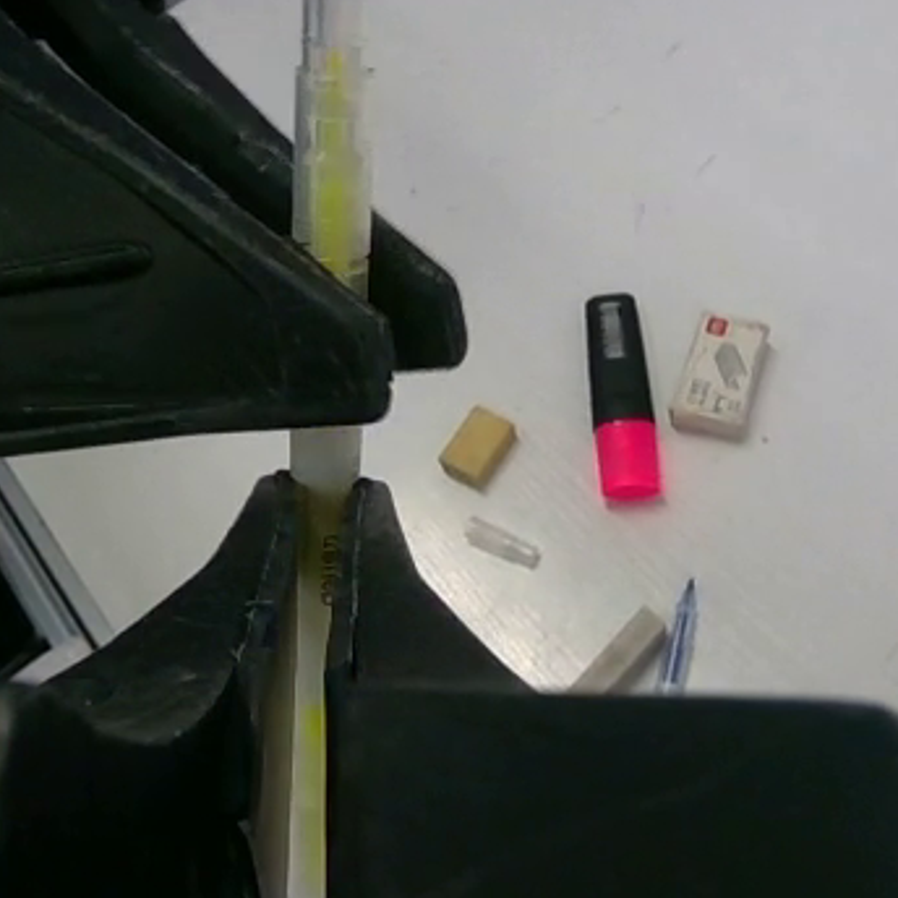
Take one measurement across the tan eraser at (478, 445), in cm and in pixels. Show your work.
Actual span ≈ 3.4 cm
Opposite edges: (458, 478), (497, 416)
Span in pixels = √((497 − 458)² + (478 − 416)²) = 73 px
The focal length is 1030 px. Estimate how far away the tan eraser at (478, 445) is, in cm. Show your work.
Distance from the camera = focal length × actual span ÷ span in pixels = 1030 × 3.4 ÷ 73 = 48.0 cm
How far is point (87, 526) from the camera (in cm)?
51.5
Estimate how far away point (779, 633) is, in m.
0.407
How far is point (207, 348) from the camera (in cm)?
13.4
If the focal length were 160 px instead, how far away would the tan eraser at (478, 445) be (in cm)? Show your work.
Distance from the camera = focal length × actual span ÷ span in pixels = 160 × 3.4 ÷ 73 = 7.5 cm
